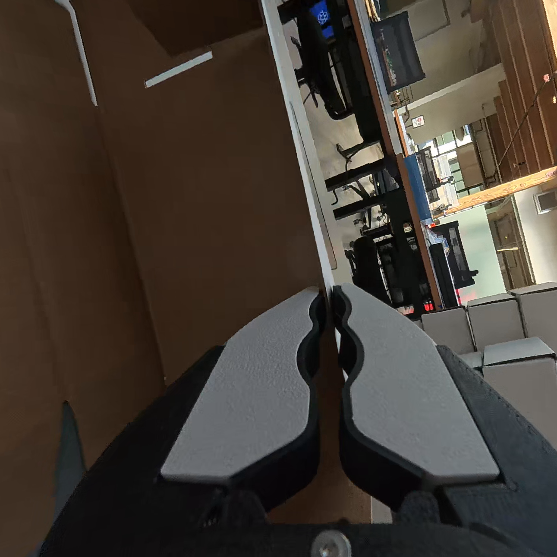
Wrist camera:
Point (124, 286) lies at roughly 19 cm from the camera.
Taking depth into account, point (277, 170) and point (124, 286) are 10 cm apart.
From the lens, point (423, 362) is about 8 cm away.
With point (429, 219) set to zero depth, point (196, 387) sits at -145 cm.
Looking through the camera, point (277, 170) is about 15 cm away.
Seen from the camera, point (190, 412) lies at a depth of 8 cm.
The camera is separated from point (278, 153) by 15 cm.
